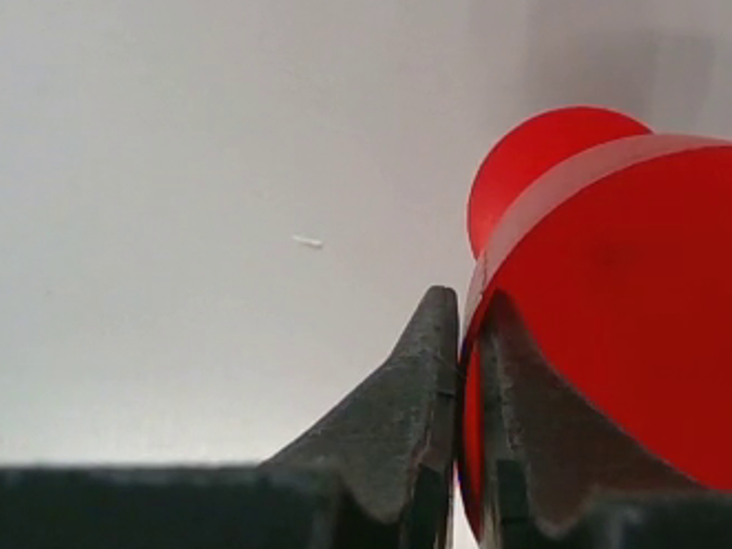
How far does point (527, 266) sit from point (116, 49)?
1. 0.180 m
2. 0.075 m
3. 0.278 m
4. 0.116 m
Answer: 3
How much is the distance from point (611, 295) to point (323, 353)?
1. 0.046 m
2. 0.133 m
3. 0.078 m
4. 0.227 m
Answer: 4
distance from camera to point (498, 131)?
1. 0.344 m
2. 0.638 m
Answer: 1
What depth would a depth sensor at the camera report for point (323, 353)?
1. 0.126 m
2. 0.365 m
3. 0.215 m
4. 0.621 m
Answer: 2
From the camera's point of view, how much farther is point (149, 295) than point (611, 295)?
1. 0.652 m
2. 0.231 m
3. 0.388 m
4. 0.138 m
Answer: 2
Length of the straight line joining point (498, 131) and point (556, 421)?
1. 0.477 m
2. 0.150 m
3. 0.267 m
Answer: 3
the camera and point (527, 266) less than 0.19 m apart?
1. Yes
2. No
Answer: 1
